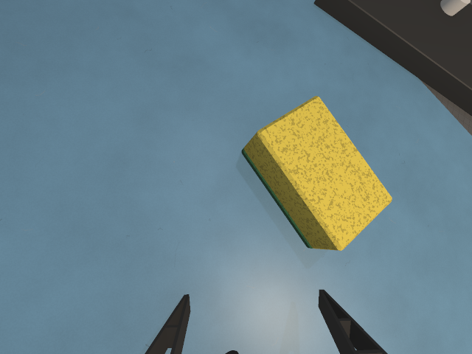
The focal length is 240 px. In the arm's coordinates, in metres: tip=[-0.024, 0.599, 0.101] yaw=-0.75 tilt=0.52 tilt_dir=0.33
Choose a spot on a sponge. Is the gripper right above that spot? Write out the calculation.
Sponge: pixel (316, 176)
Going straight down, the gripper lands at: (244, 293)
Offset right in the picture ≈ 0.039 m
Offset up in the picture ≈ 0.072 m
Picture right, in the arm's axes = (cos(yaw), sin(yaw)) = (cos(-0.75), sin(-0.75)) = (0.732, -0.682)
Picture up, in the arm's axes = (-sin(yaw), cos(yaw)) = (0.682, 0.732)
Move = offset right × picture right + offset up × picture up = 0.039 × (0.732, -0.682) + 0.072 × (0.682, 0.732) = (0.078, 0.026) m
New position = tip + move = (-0.024, 0.599) + (0.078, 0.026) = (0.054, 0.625) m
Length of the move = √(0.078² + 0.026²) = 0.082 m
Lined up (within 0.02 m)? 0.082 ≥ 0.02, so no
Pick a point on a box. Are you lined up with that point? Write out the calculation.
Box: pixel (416, 40)
Going straight down, the gripper lands at: (244, 293)
Offset right in the picture ≈ 0.178 m
Offset up in the picture ≈ 0.217 m
Picture right, in the arm's axes = (cos(yaw), sin(yaw)) = (cos(-0.75), sin(-0.75)) = (0.732, -0.682)
Picture up, in the arm's axes = (-sin(yaw), cos(yaw)) = (0.682, 0.732)
Move = offset right × picture right + offset up × picture up = 0.178 × (0.732, -0.682) + 0.217 × (0.682, 0.732) = (0.278, 0.037) m
New position = tip + move = (-0.024, 0.599) + (0.278, 0.037) = (0.254, 0.636) m
Length of the move = √(0.278² + 0.037²) = 0.280 m
Lined up (within 0.02 m)? 0.280 ≥ 0.02, so no
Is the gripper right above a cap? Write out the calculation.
Cap: pixel (453, 6)
Going straight down, the gripper lands at: (244, 293)
Offset right in the picture ≈ 0.231 m
Offset up in the picture ≈ 0.263 m
Picture right, in the arm's axes = (cos(yaw), sin(yaw)) = (cos(-0.75), sin(-0.75)) = (0.732, -0.682)
Picture up, in the arm's axes = (-sin(yaw), cos(yaw)) = (0.682, 0.732)
Move = offset right × picture right + offset up × picture up = 0.231 × (0.732, -0.682) + 0.263 × (0.682, 0.732) = (0.348, 0.035) m
New position = tip + move = (-0.024, 0.599) + (0.348, 0.035) = (0.324, 0.634) m
Length of the move = √(0.348² + 0.035²) = 0.350 m
Lined up (within 0.02 m)? 0.350 ≥ 0.02, so no
